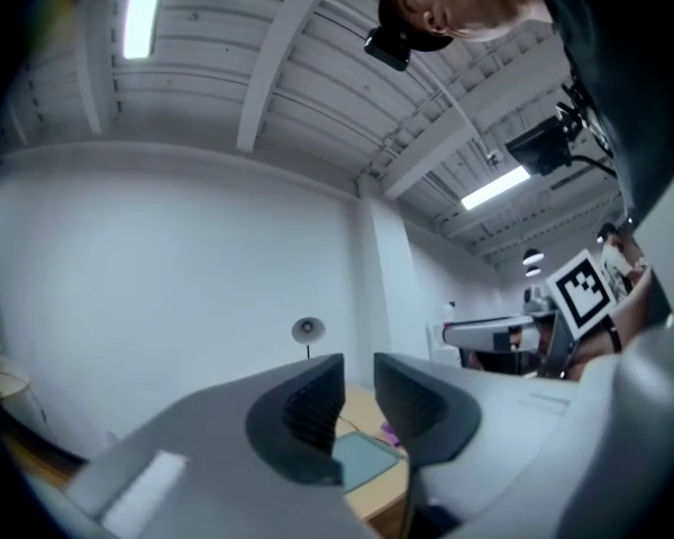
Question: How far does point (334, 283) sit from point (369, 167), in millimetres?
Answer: They're about 1424mm apart.

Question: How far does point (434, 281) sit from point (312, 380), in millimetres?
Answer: They're about 2477mm apart.

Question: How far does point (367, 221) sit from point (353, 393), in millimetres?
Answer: They're about 1453mm apart.

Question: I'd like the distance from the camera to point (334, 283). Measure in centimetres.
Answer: I'd estimate 135.7cm.

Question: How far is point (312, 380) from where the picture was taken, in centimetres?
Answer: About 7.5cm from the camera.

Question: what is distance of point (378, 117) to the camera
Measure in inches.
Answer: Point (378, 117) sits about 49.7in away.

